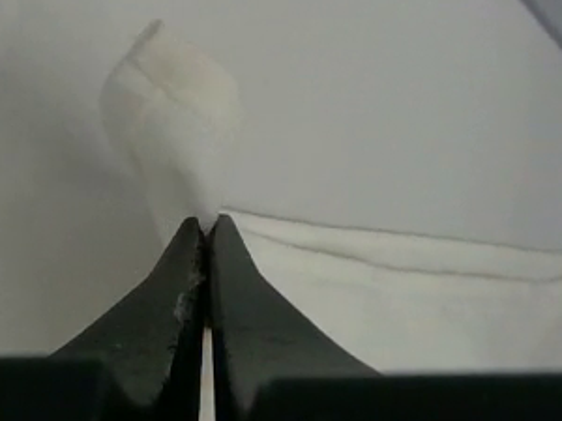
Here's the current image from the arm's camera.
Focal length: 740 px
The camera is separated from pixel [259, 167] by 27.9 centimeters.
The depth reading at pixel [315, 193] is 30.4 centimeters.
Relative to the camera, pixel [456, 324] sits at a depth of 38.1 centimeters.
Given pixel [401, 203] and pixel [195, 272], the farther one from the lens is pixel [401, 203].
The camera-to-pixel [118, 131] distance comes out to 20.6 centimeters.
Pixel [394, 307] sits 34.2 centimeters from the camera.
